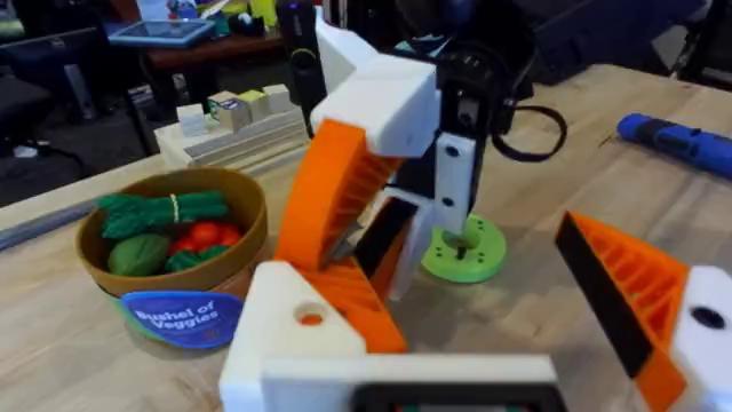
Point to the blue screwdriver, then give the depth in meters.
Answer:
[675, 141], 0.541 meters

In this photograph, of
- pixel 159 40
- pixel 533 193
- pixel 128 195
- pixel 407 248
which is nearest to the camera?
pixel 407 248

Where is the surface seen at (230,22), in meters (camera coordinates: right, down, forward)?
(-0.476, -0.675, 1.497)

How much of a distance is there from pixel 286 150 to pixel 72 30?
9.405 feet

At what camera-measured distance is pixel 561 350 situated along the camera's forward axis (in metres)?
0.33

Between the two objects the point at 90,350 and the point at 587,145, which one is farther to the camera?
the point at 587,145

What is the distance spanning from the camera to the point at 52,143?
2518mm

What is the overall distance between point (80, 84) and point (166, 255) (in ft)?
9.68

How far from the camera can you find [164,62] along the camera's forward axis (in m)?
1.31

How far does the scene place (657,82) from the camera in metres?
0.78

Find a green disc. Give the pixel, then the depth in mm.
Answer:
(463, 245), 408 mm

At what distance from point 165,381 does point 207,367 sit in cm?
3.1

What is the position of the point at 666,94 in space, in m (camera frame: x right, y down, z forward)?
(0.533, -0.203, 0.732)

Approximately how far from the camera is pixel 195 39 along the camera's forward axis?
140.1cm

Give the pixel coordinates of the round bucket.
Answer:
(173, 269)

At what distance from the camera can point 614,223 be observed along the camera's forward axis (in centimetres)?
45.3

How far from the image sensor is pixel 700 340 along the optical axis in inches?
3.90

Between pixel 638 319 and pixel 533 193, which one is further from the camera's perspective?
pixel 533 193

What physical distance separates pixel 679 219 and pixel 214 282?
19.06 inches

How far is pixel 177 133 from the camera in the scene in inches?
20.93
